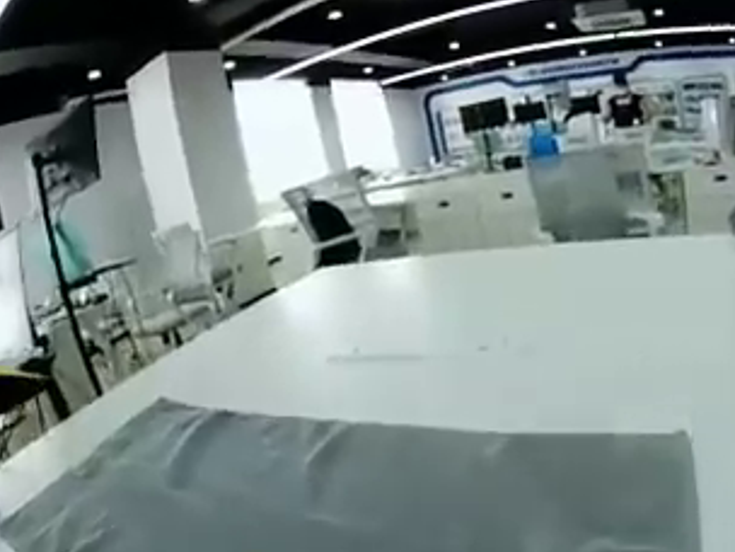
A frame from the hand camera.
In camera coordinates, the point at (651, 156) has a depth of 2.61 m.
The point at (634, 260) and the point at (651, 156) sit about 2.19 m from each other.
From where the picture was taken, the point at (634, 260) is about 0.87 m away.
